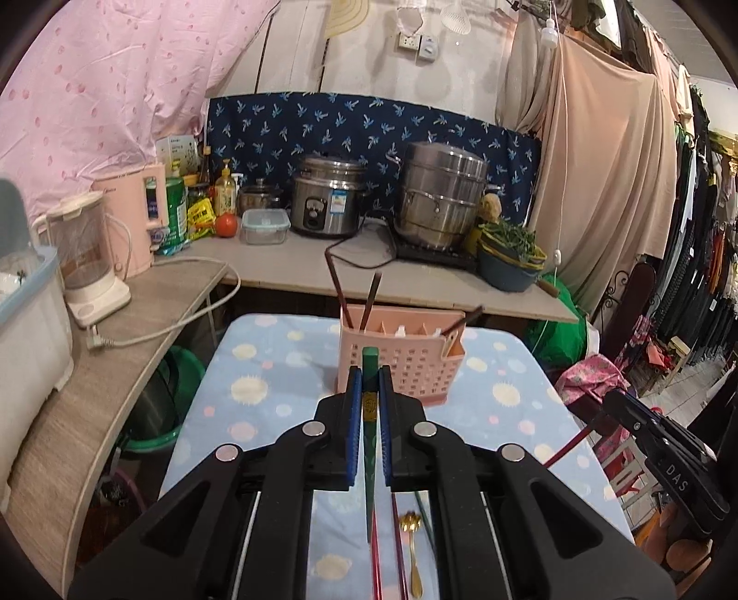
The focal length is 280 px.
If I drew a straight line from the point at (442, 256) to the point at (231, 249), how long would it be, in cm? 64 cm
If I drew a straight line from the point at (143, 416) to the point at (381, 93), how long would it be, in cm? 137 cm
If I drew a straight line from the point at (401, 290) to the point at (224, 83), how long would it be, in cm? 119 cm
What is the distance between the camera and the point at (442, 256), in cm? 86 cm
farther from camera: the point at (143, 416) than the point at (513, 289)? No
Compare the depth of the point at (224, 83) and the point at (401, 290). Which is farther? The point at (224, 83)
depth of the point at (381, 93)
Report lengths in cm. 99 cm
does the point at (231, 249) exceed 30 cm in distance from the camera Yes
